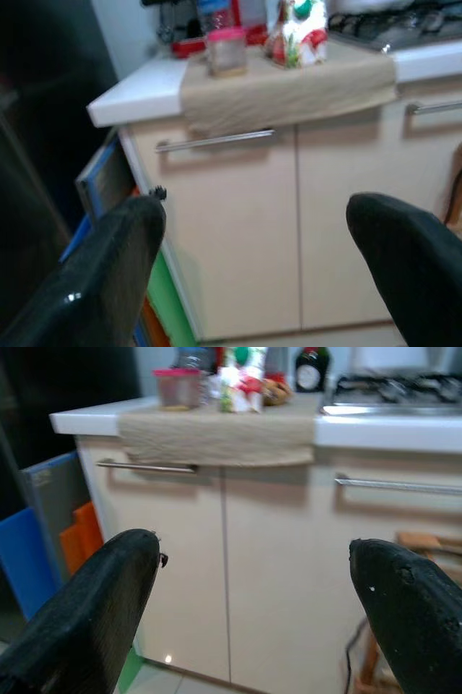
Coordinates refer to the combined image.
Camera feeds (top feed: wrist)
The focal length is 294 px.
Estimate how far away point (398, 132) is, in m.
0.51
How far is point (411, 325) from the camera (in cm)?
7.2
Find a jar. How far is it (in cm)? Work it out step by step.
Pixel: (227, 53)
Endpoints: (207, 52), (245, 50)
Size in the image = √((245 − 207)² + (52 − 50)²) = 38 px
True size ≈ 6.2 cm
Depth = focal length × true size / size in the image = 294 × 6.2 / 38 = 48.0 cm
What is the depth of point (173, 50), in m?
0.78
